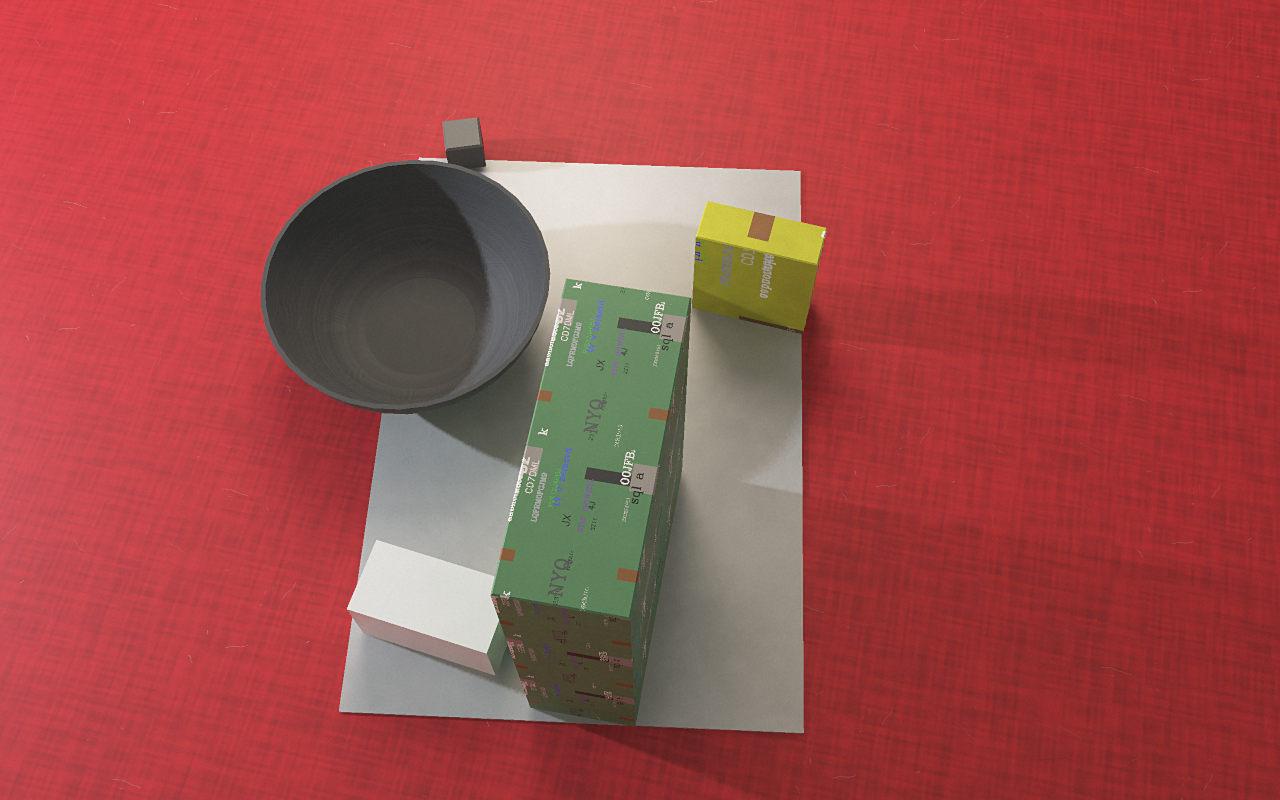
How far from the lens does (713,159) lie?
0.934m

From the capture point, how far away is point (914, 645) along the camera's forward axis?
0.783 m

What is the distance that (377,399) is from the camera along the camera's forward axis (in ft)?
2.720

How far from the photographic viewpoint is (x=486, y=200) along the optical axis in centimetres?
86.2

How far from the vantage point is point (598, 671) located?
0.661 meters

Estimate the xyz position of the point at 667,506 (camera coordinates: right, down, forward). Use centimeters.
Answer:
(1.5, 5.8, 72.5)

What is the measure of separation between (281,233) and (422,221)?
95mm

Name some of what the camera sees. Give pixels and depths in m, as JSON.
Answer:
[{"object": "box", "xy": [596, 501], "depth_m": 0.592}, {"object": "block", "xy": [429, 607], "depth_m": 0.743}]

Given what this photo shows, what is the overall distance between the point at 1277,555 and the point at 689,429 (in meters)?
0.362

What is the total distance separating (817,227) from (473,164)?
10.21 inches

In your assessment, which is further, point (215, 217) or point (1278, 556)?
point (215, 217)

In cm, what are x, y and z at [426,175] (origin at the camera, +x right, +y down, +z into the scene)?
(-13.8, -14.5, 86.3)

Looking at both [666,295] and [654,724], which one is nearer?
[666,295]

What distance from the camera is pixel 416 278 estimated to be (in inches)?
34.92

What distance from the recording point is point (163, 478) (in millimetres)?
832

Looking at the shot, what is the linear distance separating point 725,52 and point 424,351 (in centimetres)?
32.0

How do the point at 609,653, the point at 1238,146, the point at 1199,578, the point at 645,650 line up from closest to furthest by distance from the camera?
the point at 609,653 < the point at 645,650 < the point at 1199,578 < the point at 1238,146

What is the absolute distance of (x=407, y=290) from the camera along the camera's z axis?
0.883 m
